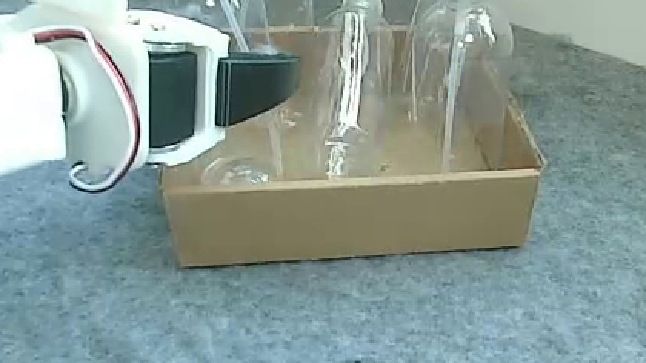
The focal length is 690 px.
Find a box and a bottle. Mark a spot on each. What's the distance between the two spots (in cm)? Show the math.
Box: pixel (400, 211), depth ≈ 28.5 cm
Bottle: pixel (462, 39), depth ≈ 27.5 cm
Offset in the image plane ≈ 7.2 cm
Depth offset = 28.5 − 27.5 = 1.0 cm
Distance = √(offset in the image plane² + depth offset²) = √(7.2² + 1.0²) = 7.3 cm
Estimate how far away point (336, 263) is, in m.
0.30
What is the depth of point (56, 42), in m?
0.20
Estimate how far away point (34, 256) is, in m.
0.29
